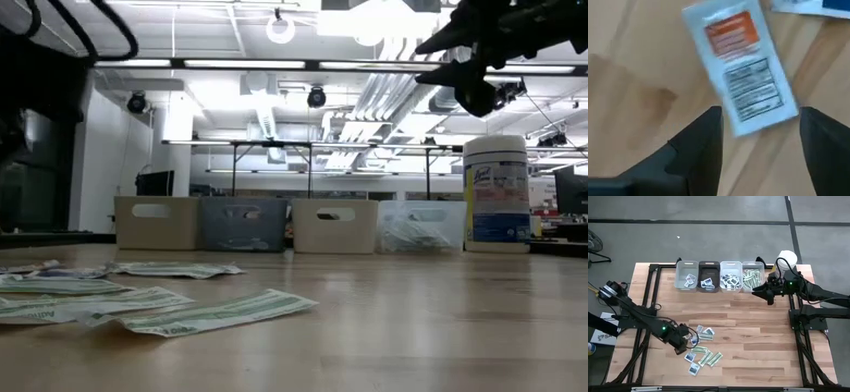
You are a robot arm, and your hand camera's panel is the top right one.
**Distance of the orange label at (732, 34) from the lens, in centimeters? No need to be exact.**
13 cm

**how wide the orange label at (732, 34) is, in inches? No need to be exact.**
1 in

